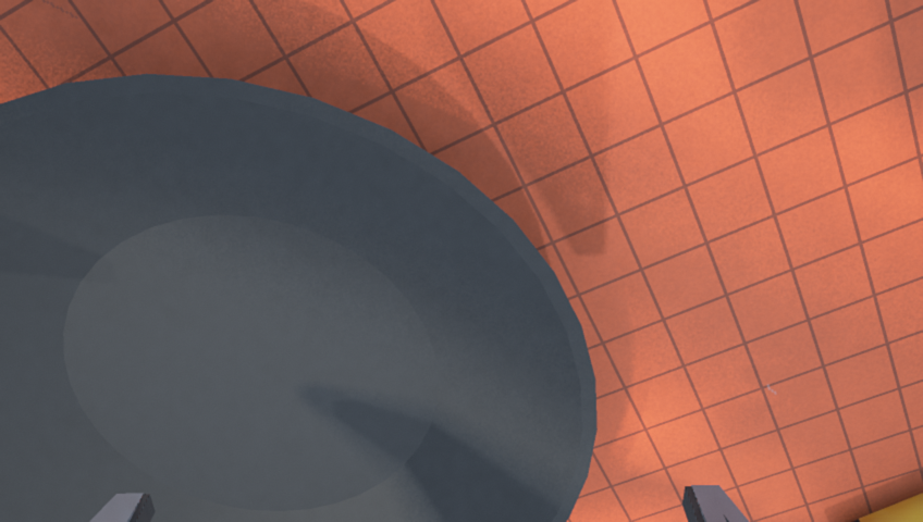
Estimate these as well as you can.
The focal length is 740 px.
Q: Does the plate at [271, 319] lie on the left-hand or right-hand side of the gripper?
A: left
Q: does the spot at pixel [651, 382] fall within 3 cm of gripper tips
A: nope
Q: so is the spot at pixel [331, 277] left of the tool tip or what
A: yep
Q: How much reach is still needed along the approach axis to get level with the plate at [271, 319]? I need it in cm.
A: 4 cm
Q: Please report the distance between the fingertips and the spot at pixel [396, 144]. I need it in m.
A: 0.06 m
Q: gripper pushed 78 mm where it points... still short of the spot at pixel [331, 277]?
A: nope
